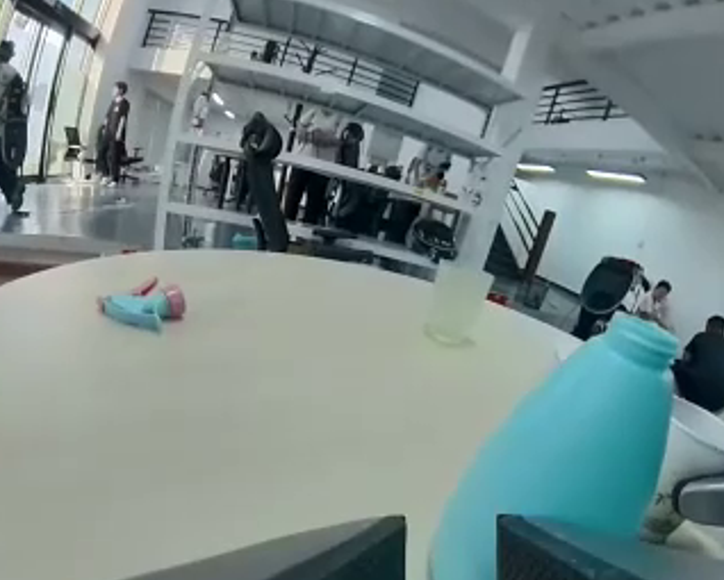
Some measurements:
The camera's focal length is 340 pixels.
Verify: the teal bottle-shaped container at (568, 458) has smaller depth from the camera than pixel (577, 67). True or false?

true

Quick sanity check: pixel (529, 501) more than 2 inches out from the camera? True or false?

true

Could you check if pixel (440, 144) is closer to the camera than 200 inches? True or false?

true

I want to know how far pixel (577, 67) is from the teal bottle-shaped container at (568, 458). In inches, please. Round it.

139

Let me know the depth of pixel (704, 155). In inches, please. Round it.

97

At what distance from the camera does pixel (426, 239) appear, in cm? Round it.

220

